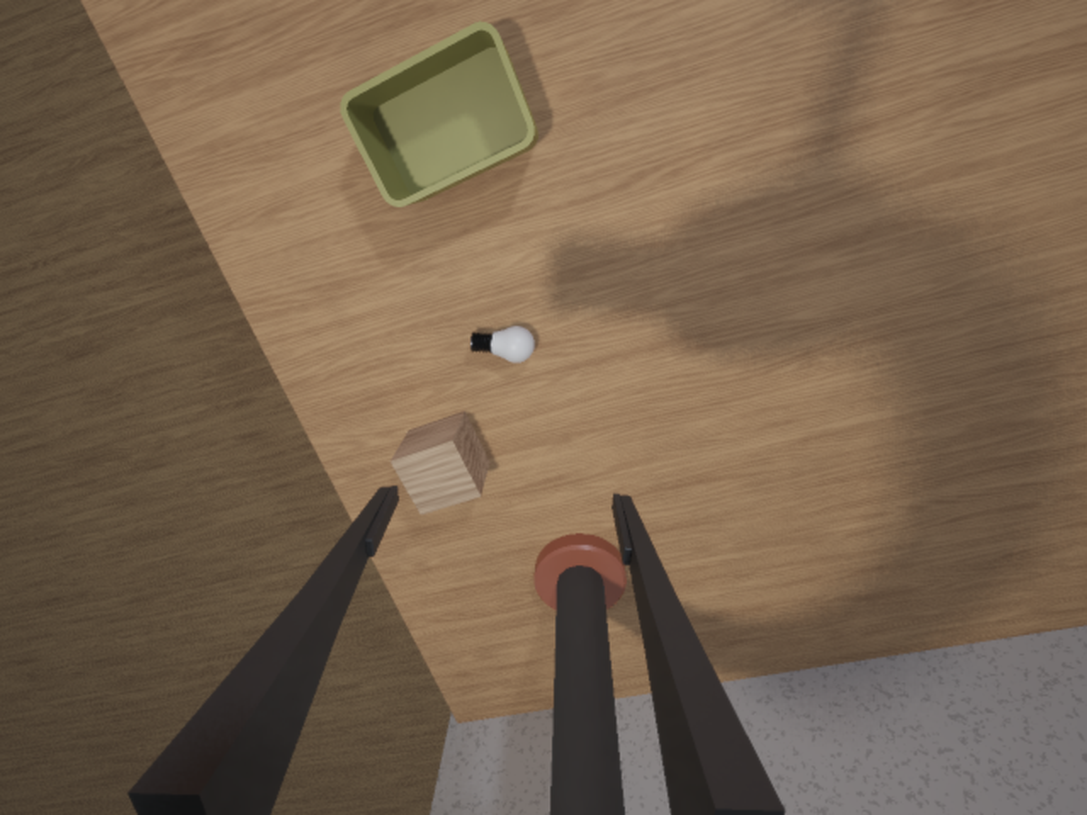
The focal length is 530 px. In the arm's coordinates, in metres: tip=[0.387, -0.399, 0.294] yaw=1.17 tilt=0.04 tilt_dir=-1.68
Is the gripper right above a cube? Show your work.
Cube: pixel (442, 464)
Going straight down, the gripper lands at: (539, 313)
Gap right in the picture ≈ -0.071 m
Gap up in the picture ≈ -0.112 m
Picture right, in the arm's axes = (cos(yaw), sin(yaw)) = (cos(1.17), sin(1.17)) = (0.390, 0.921)
Picture up, in the arm's axes = (-sin(yaw), cos(yaw)) = (-0.921, 0.390)
Move = gap right × picture right + gap up × picture up = -0.071 × (0.390, 0.921) + (-0.112) × (-0.921, 0.390) = (0.075, -0.109) m
Goal = tip + move = (0.387, -0.399) + (0.075, -0.109) = (0.462, -0.508) m
Distance to move = √(0.075² + (-0.109)²) = 0.132 m
Lined up (within 0.02 m)? 0.132 ≥ 0.02, so no
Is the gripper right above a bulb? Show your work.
Bulb: pixel (505, 343)
Going straight down, the gripper lands at: (539, 313)
Gap right in the picture ≈ -0.025 m
Gap up in the picture ≈ -0.018 m
Picture right, in the arm's axes = (cos(yaw), sin(yaw)) = (cos(1.17), sin(1.17)) = (0.390, 0.921)
Picture up, in the arm's axes = (-sin(yaw), cos(yaw)) = (-0.921, 0.390)
Move = gap right × picture right + gap up × picture up = -0.025 × (0.390, 0.921) + (-0.018) × (-0.921, 0.390) = (0.007, -0.030) m
Goal = tip + move = (0.387, -0.399) + (0.007, -0.030) = (0.394, -0.429) m
Distance to move = √(0.007² + (-0.030)²) = 0.031 m
Lined up (within 0.02 m)? 0.031 ≥ 0.02, so no
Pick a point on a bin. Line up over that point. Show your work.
Bin: pixel (440, 116)
Going straight down, the gripper lands at: (539, 313)
Gap right in the picture ≈ -0.073 m
Gap up in the picture ≈ 0.136 m
Picture right, in the arm's axes = (cos(yaw), sin(yaw)) = (cos(1.17), sin(1.17)) = (0.390, 0.921)
Picture up, in the arm's axes = (-sin(yaw), cos(yaw)) = (-0.921, 0.390)
Move = gap right × picture right + gap up × picture up = -0.073 × (0.390, 0.921) + 0.136 × (-0.921, 0.390) = (-0.154, -0.014) m
Goal = tip + move = (0.387, -0.399) + (-0.154, -0.014) = (0.233, -0.413) m
Distance to move = √((-0.154)² + (-0.014)²) = 0.155 m
Lined up before the move (within 0.02 m)? 0.155 ≥ 0.02, so no
